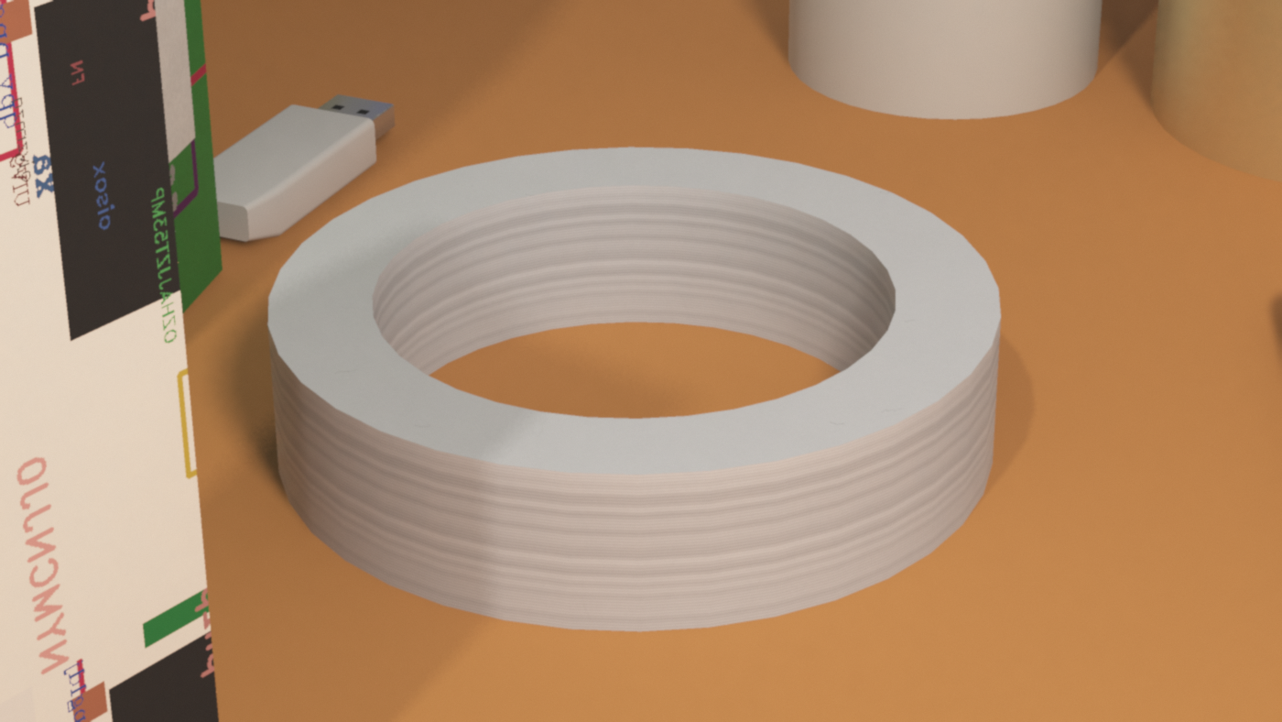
Tell me the distance from the viewpoint to the USB stick at 296,164.
Options: 49.8 centimeters | 28.0 centimeters
49.8 centimeters
Which sits in front relative to the camera, the spot at pixel 5,520 or the spot at pixel 852,201?
Options: the spot at pixel 5,520 | the spot at pixel 852,201
the spot at pixel 5,520
Is the spot at pixel 1233,392 nearer the camera than the spot at pixel 73,596, or is it the reverse?
Options: the spot at pixel 73,596 | the spot at pixel 1233,392
the spot at pixel 73,596
What's the range from the camera to the spot at pixel 134,268?
Options: 101.2 centimeters | 29.3 centimeters | 54.5 centimeters | 15.8 centimeters
29.3 centimeters
camera to the spot at pixel 208,717 distance pls
Options: 51.0 centimeters | 32.3 centimeters
32.3 centimeters
How much distance separates the camera from the spot at pixel 185,155?
Options: 46.0 centimeters | 21.1 centimeters
46.0 centimeters
Length of the straight line joining the spot at pixel 208,717 and the USB stick at 296,164?
Options: 19.1 centimeters | 11.4 centimeters
19.1 centimeters
